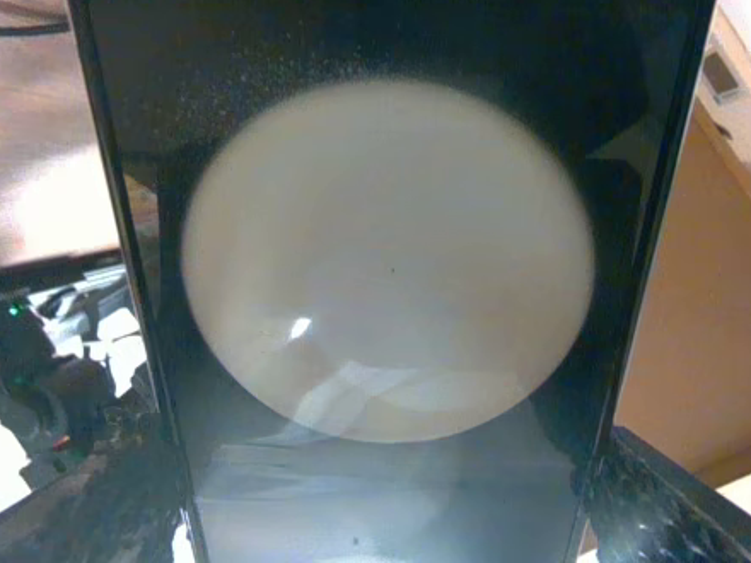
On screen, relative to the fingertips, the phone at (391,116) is higher.
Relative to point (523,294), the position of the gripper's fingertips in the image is lower.
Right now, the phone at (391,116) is 0.06 m from the gripper tips.
